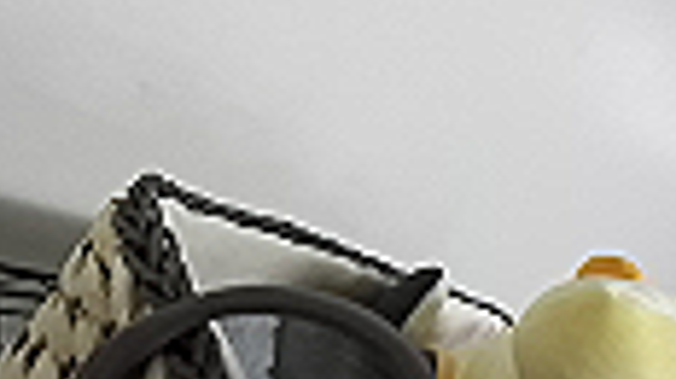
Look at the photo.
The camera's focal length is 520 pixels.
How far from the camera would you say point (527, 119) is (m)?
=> 0.583
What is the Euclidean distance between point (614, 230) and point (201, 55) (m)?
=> 0.815
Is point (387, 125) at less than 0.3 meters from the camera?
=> No.
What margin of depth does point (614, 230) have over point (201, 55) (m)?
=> 0.552
